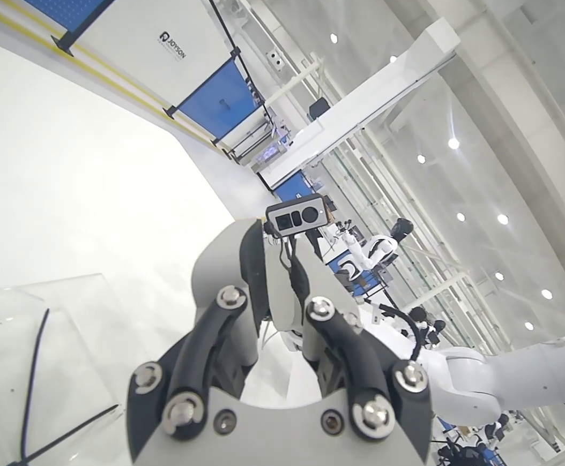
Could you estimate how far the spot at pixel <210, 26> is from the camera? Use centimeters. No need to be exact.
About 251 cm.
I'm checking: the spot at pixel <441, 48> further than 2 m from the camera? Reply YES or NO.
YES.
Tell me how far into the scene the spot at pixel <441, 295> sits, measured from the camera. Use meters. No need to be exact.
I'd say 5.52 m.
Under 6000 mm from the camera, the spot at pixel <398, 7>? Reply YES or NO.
YES.
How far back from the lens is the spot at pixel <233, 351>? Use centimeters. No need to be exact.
Roughly 8 cm from the viewpoint.
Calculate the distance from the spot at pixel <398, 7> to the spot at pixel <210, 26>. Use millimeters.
About 2916 mm apart.
